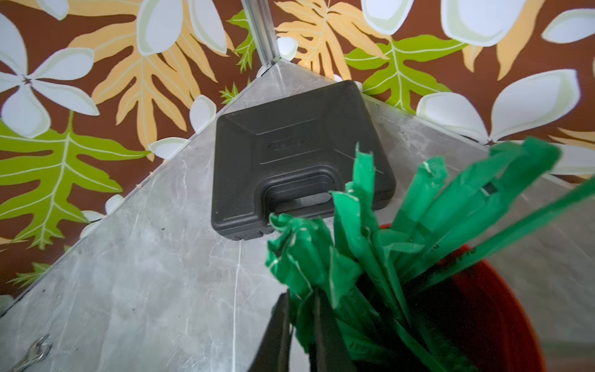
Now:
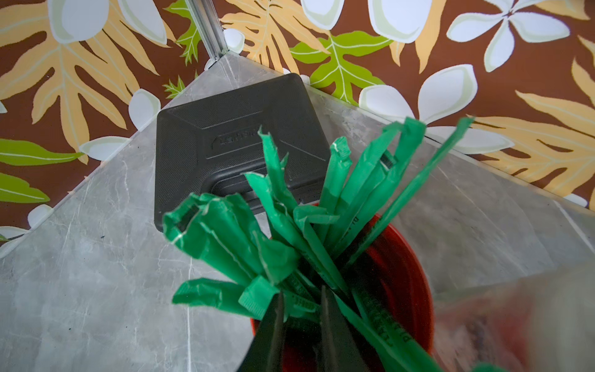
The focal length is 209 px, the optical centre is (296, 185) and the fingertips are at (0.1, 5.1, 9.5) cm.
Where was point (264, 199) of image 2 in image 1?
[349, 221]
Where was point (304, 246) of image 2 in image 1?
[378, 271]
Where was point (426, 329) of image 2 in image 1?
out of view
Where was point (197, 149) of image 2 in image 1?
[252, 154]
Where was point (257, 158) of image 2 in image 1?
[310, 167]
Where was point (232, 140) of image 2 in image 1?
[286, 147]
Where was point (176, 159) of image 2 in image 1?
[233, 162]
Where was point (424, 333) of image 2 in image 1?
out of view
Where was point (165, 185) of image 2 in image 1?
[222, 187]
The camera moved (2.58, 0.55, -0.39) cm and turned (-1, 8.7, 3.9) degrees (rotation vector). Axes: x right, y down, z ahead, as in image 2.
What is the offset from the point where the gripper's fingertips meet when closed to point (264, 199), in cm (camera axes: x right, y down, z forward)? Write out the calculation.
Same point in image 1: (349, 221)
Lens distortion: small
Corrected for the turn = (349, 221) rotated by (1, -8.7, -3.9) degrees = (318, 214)
Shift in x = 318 - 264 = 54 px
Pixels from centre = 318 - 296 = 22 px
Depth = (focal length * move right - pixels from centre * move ahead) / shift = (209 * 2.58 - 22 * (-0.39)) / 54 = (539.22 - (-8.58)) / 54 = 547.8 / 54 = 10.1 cm
Right of the camera = (x - centre x) * depth / focal length = (264 - 296) * 10.1 / 209 = -1.5 cm
Down from the camera = (y - centre y) * depth / focal length = (199 - 185) * 10.1 / 209 = 0.7 cm
From the fingertips = (right, down, depth) - fingertips = (-1.5, 0.7, 10.1) - (0.1, 5.1, 9.5) = (-1.6, -4.4, 0.6) cm
Would closing now pinch that exact spot? no
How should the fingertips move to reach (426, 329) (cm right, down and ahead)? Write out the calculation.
Same point in image 1: out of view, so can't triangulate
Estimated depth ≈ 11.1 cm
Right of the camera ≈ 6.9 cm
Down from the camera ≈ 7.1 cm
From the fingertips = (right, down, depth) - fingertips = (6.9, 7.1, 11.1) - (0.1, 5.1, 9.5) = (6.8, 2.0, 1.6) cm
Would closing now pinch that exact spot? no
